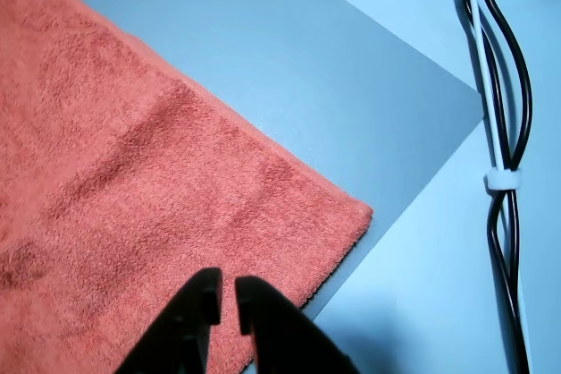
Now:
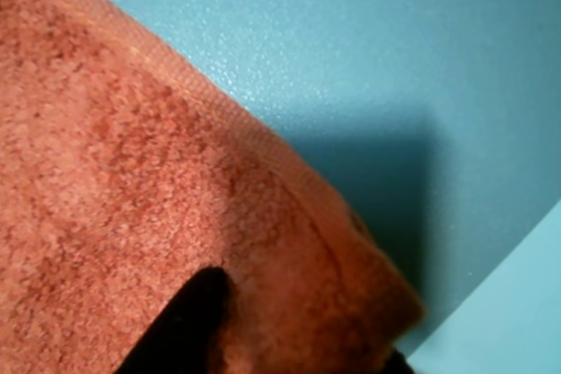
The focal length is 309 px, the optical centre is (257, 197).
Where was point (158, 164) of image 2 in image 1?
[277, 181]
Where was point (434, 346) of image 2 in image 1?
[375, 252]
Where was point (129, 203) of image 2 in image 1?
[266, 193]
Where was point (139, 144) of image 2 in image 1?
[272, 174]
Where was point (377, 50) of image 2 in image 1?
[346, 148]
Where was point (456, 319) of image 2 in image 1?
[383, 241]
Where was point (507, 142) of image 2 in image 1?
[393, 176]
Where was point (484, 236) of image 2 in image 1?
[389, 209]
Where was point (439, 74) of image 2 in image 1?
[367, 155]
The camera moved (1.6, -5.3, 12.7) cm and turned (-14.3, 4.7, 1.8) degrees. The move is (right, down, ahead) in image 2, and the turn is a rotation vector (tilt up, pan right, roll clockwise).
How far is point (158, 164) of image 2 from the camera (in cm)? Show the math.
In image 1: (277, 181)
Lens distortion: small
Without the rotation = (277, 181) rotated by (14.3, -4.7, -1.8) degrees = (250, 101)
Shift in x = 250 - 158 = 92 px
Pixels from centre = 250 - 257 = -7 px
Depth = (focal length · move right - pixels from centre · move ahead) / shift = (309 · 1.6 - (-7) · 12.7) / 92 = (494.4 - (-88.9)) / 92 = 583.3 / 92 = 6.3 cm
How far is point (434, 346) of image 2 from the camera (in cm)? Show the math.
In image 1: (375, 252)
Lens distortion: small
Without the rotation = (375, 252) rotated by (14.3, -4.7, -1.8) degrees = (346, 171)
Shift in y = 171 - 346 = -175 px
Pixels from centre = 171 - 197 = -26 px
Depth = (focal length · move down - pixels from centre · move ahead) / shift = (309 · (-5.3) - (-26) · 12.7) / (-175) = (-1637.7 - (-330.2)) / (-175) = -1307.5 / (-175) = 7.5 cm
